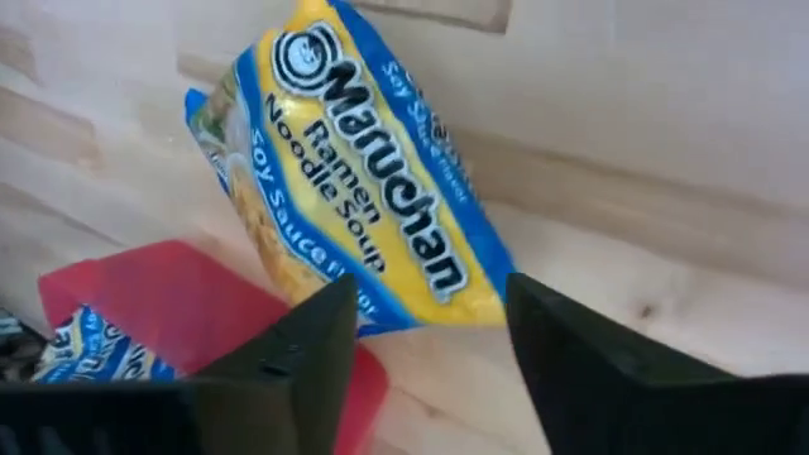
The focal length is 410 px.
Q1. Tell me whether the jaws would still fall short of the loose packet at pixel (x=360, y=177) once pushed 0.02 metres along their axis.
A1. yes

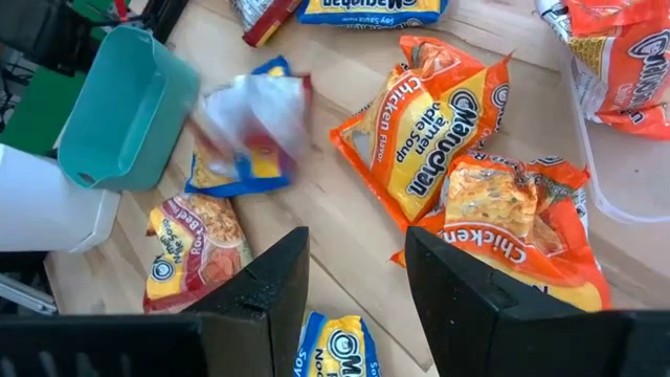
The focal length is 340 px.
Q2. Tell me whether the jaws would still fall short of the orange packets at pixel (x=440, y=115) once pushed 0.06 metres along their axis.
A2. yes

